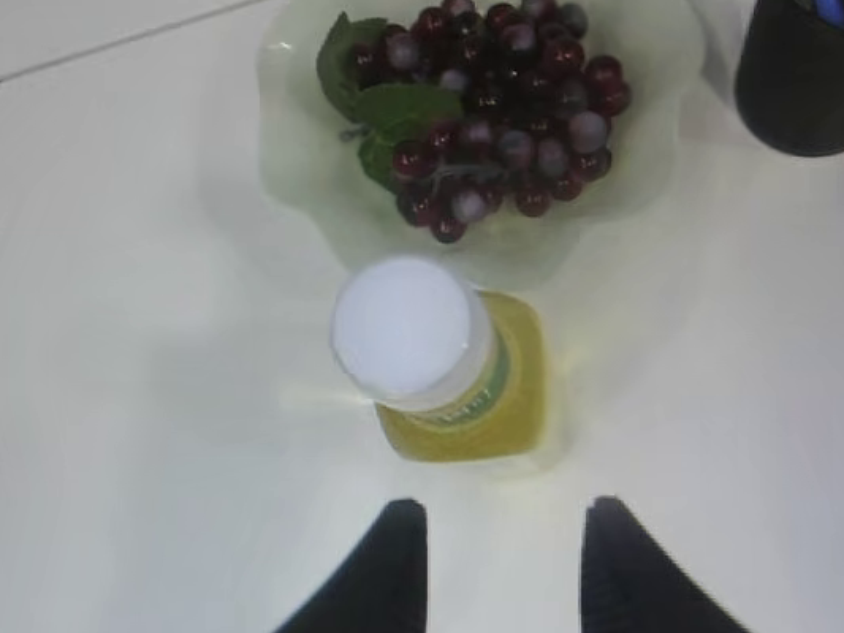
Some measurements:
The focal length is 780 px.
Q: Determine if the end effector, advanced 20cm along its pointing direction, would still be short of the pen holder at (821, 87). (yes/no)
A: Yes.
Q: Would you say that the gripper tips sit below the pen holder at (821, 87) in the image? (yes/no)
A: Yes.
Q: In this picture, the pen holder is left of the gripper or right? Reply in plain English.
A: Right, that's it.
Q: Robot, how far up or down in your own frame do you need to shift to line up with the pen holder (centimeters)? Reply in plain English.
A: That's 5.6cm up, gripper frame.
